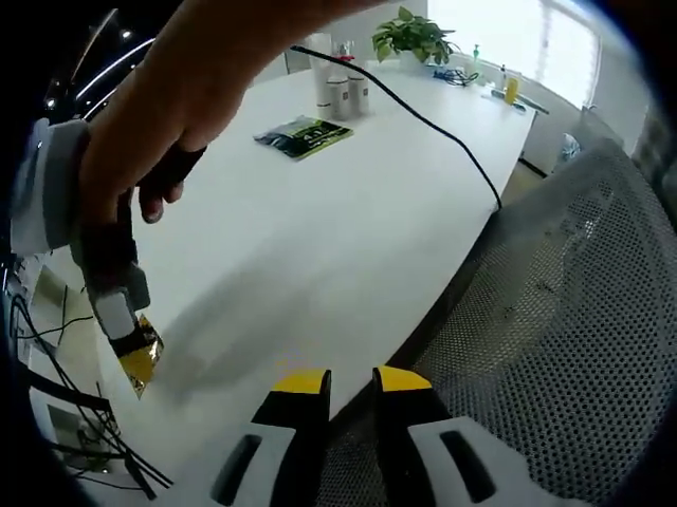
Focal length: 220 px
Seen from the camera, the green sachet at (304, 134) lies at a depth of 0.322 metres.
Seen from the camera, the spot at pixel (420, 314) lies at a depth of 0.164 metres.
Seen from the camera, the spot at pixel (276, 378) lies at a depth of 0.144 metres.
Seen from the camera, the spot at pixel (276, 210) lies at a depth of 0.232 metres.
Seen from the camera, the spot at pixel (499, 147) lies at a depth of 0.307 metres.
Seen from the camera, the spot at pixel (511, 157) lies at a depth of 0.287 metres.
